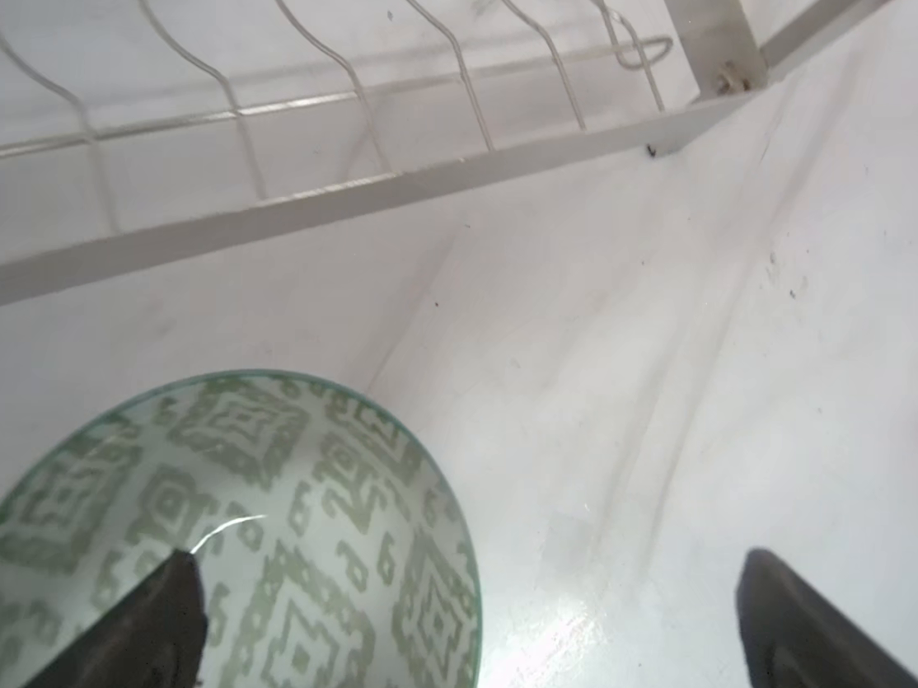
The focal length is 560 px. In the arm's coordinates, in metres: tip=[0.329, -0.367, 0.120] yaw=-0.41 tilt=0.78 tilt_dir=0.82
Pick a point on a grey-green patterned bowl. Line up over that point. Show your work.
Grey-green patterned bowl: pixel (305, 540)
Where the gripper would land: (369, 508)
Gap right in the image ~ -0.021 m
Gap up in the image ~ -0.009 m
Image right, in the arm's axes = (cos(yaw), sin(yaw)) = (cos(-0.41), sin(-0.41)) = (0.917, -0.399)
Image up, in the arm's axes = (-sin(yaw), cos(yaw)) = (0.399, 0.917)
Move = gap right * image right + gap up * image up = -0.021 * (0.917, -0.399) + (-0.009) * (0.399, 0.917) = (-0.023, 0.000) m
Target = tip + move = (0.329, -0.367) + (-0.023, 0.000) = (0.306, -0.367) m
Distance to move = sqrt((-0.023)**2 + 0.000**2) = 0.023 m
Already lined up (within 0.02 m)? 0.023 >= 0.02, so no
